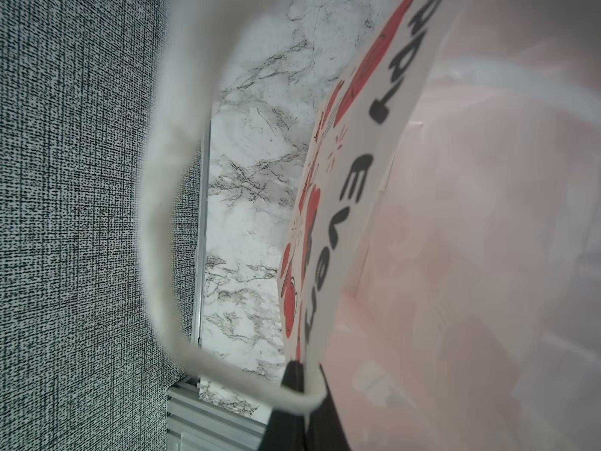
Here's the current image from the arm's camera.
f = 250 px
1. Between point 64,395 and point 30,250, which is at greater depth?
Point 64,395
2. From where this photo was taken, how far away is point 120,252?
Around 0.355 m
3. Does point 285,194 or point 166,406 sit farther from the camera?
Point 166,406
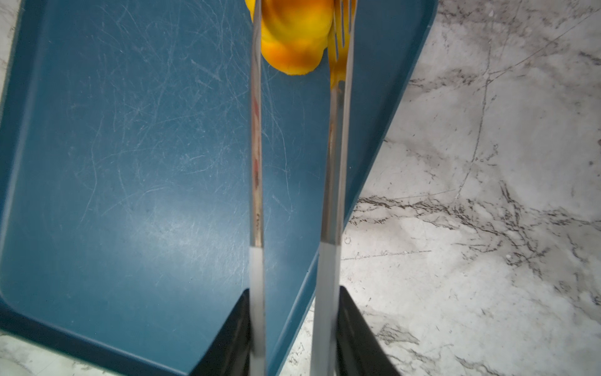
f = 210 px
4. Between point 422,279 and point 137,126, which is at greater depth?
Point 422,279
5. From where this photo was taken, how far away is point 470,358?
Around 0.204 m
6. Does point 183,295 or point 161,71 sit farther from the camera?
Point 183,295
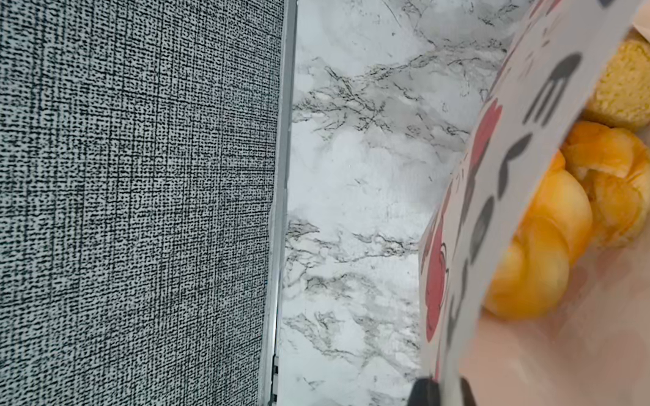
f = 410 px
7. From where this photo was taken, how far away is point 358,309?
Around 0.398 m
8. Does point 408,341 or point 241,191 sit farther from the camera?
Point 241,191
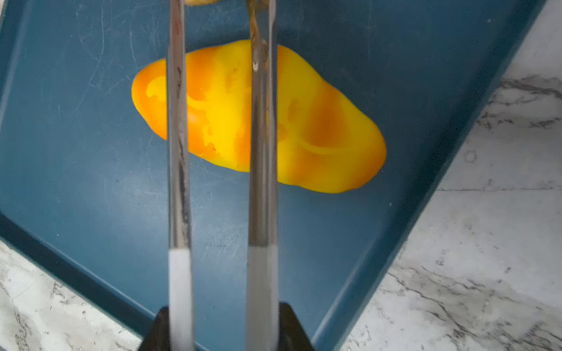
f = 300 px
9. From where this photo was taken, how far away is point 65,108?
Around 0.175 m
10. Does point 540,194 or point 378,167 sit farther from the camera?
Point 540,194
